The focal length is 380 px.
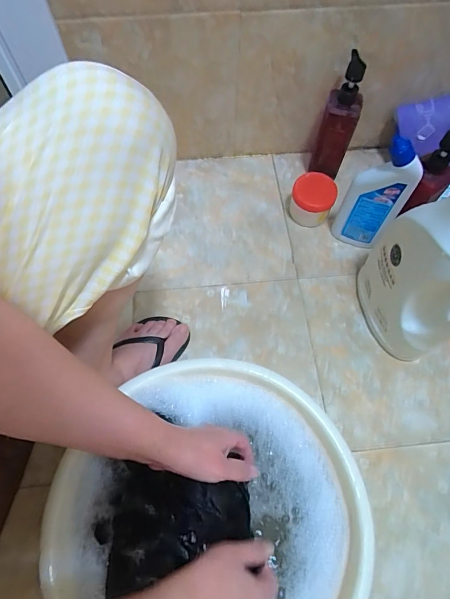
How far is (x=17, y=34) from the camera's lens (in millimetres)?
399

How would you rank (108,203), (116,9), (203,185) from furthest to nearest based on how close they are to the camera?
(203,185)
(116,9)
(108,203)

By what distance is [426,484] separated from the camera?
0.551 metres

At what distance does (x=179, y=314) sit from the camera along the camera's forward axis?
0.659 meters

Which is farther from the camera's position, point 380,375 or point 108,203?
point 380,375

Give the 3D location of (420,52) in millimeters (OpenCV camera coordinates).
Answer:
(333, -422, 652)

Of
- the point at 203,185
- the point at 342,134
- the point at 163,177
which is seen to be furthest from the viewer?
the point at 203,185

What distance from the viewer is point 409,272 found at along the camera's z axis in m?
0.521

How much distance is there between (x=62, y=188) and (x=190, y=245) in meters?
0.451

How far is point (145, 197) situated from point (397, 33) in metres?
0.585

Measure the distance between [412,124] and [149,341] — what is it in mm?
624

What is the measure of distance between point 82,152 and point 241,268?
457 millimetres

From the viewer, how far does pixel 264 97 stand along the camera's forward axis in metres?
0.707

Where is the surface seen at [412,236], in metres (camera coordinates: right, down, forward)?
(0.248, -0.084, 0.506)

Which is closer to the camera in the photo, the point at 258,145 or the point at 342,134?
the point at 342,134

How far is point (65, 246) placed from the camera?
0.956 ft

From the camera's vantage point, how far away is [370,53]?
2.158 ft

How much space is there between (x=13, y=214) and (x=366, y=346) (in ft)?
1.794

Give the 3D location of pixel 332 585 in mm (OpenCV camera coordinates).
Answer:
(115, 306, 408)

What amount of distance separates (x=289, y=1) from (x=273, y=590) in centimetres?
75.3

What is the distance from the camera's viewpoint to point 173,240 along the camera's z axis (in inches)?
28.53

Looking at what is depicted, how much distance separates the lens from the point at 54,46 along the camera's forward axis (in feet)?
1.366

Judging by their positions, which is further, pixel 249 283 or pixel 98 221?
pixel 249 283
